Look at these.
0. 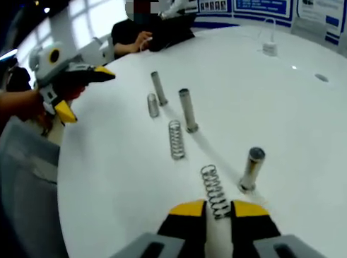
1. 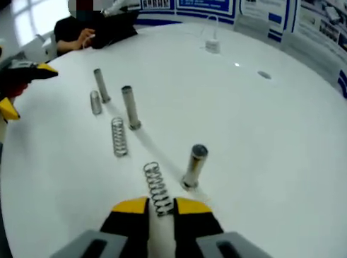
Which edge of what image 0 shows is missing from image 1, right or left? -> Left.
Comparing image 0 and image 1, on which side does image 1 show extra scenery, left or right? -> Right.
